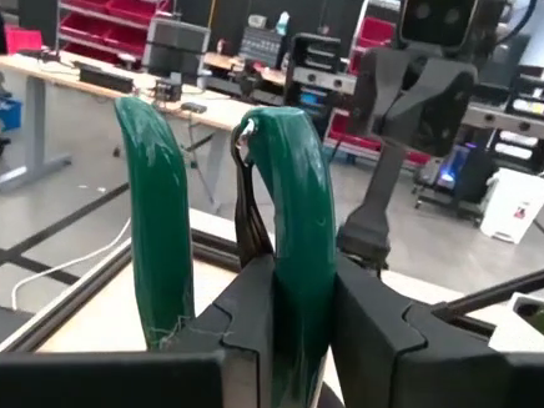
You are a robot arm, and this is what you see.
Let me know the depth of the pruning shears at (286,215). Report lengths in cm. Answer: 9
I'd like the distance from the camera to pixel (145,233). Report lengths in cm. Answer: 9
Pixel (354,296) vs pixel (141,11), which is nearer the lens? Answer: pixel (354,296)
Camera distance of pixel (451,217)? Report lengths in cm. Answer: 391
Is it pixel (409,260) or pixel (423,196) that's farther from the camera? Answer: pixel (423,196)
